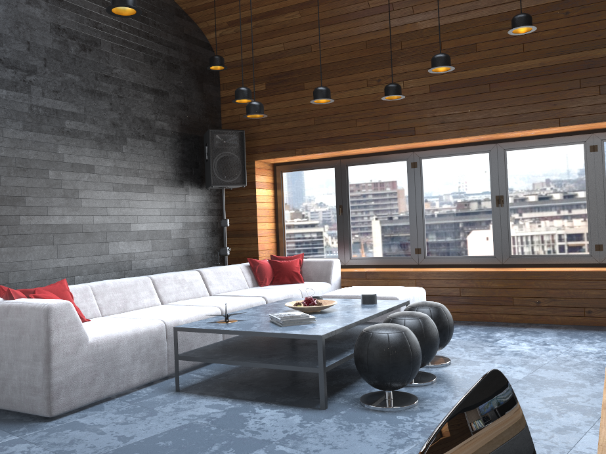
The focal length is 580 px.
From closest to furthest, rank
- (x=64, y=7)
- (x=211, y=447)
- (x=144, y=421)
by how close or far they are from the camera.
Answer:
(x=211, y=447) < (x=144, y=421) < (x=64, y=7)

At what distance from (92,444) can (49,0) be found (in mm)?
4240

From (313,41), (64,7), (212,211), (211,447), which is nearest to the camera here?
(211,447)

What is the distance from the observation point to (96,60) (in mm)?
5884

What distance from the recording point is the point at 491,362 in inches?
172

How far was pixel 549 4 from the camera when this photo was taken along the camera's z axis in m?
5.76

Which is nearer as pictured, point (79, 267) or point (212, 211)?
point (79, 267)

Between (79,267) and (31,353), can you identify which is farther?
(79,267)

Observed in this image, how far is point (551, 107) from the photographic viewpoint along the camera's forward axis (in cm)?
578

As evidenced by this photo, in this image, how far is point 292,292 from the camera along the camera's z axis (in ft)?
19.3

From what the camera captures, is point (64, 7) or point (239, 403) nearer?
point (239, 403)

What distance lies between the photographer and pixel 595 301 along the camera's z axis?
5.63m

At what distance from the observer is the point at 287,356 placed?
375 cm

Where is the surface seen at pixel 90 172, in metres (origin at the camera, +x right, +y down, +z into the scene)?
(-2.11, -0.54, 5.76)

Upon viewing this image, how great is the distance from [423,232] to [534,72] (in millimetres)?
2138

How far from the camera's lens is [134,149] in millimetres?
6299

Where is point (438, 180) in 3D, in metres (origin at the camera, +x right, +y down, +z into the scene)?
(1.58, -0.54, 6.82)

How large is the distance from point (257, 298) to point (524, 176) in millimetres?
3248

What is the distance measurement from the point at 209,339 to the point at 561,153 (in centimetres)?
417

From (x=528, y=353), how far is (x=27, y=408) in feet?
11.7

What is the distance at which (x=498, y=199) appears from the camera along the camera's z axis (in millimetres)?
6466

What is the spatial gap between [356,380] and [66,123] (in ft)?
12.0

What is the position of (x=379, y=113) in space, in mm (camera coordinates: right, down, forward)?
(872, -1305, 6649)
